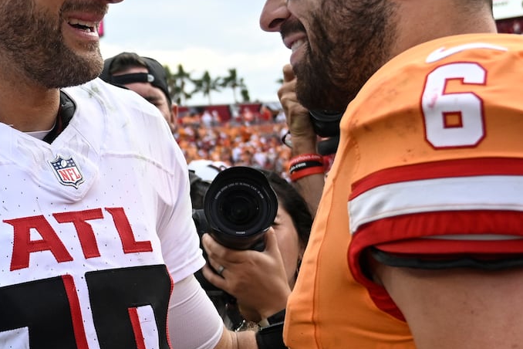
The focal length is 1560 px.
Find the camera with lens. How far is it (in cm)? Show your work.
Location: (231, 219)
Opposite edges: (230, 324), (235, 166)
Apparent size = √((235 - 230)² + (324 - 166)²) = 158 px
Actual size ≈ 20.9 cm
Depth = focal length · actual size / apparent size = 1560 · 20.9 / 158 = 206.4 cm
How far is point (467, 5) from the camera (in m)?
1.569
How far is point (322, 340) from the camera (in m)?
1.486
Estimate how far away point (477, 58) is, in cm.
138.4
